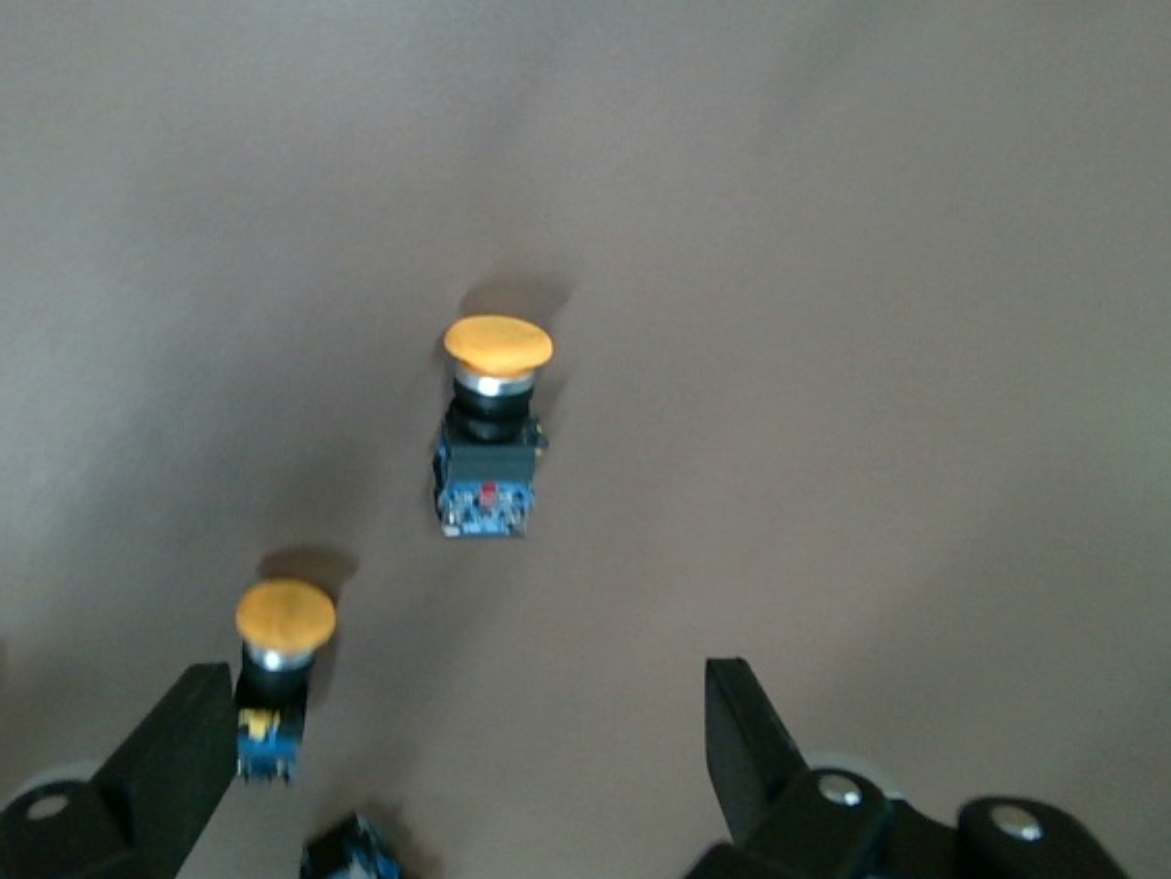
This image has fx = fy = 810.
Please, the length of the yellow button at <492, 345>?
Roughly 1.5 in
